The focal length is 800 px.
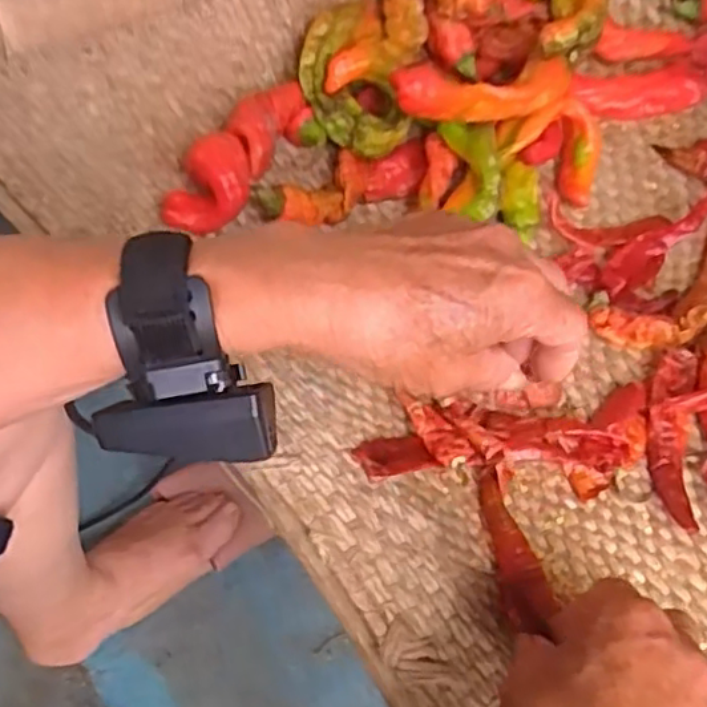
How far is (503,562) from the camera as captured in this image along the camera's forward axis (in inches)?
14.44

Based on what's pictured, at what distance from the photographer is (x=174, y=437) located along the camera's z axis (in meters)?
0.311

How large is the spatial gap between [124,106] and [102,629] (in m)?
0.420

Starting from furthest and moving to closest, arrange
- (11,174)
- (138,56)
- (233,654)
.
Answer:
(233,654) > (138,56) > (11,174)

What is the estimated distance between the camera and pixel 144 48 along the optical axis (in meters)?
0.432

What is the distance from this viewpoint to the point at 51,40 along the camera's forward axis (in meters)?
0.407

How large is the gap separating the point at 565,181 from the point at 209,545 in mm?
410

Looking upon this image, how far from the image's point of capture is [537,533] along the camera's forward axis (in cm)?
38.2

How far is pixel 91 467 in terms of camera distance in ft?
2.414

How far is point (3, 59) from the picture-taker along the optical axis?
0.398m

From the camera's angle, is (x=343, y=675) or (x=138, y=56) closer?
(x=138, y=56)

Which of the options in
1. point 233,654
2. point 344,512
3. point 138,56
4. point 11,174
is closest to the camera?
point 344,512

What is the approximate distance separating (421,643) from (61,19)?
34.2 cm

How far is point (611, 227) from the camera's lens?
0.477 meters

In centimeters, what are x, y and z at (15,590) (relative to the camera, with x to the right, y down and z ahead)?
(-22.2, 15.5, 49.1)

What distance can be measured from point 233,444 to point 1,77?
22.8 centimetres

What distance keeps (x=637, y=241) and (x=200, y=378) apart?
0.891ft

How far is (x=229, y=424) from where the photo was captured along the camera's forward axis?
12.10 inches

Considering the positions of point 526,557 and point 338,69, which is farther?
point 338,69

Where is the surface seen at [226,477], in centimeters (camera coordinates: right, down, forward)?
(-11.9, 11.7, 72.3)

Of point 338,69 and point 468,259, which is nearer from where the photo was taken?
point 468,259

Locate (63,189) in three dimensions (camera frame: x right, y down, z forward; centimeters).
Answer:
(-14.5, -8.0, 40.1)

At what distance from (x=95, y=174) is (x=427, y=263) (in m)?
0.201
